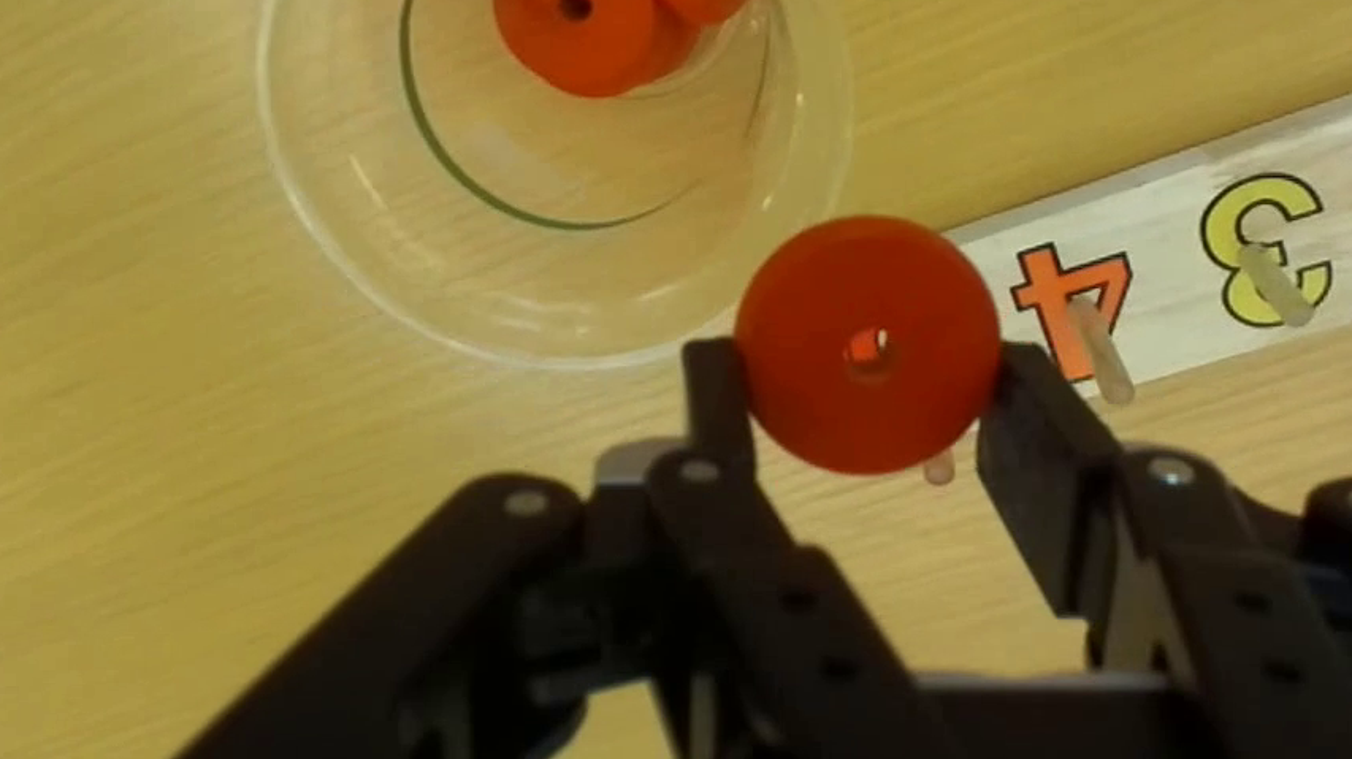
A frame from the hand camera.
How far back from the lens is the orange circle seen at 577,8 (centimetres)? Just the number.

25.5

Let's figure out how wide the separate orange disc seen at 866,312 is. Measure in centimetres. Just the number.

3.5

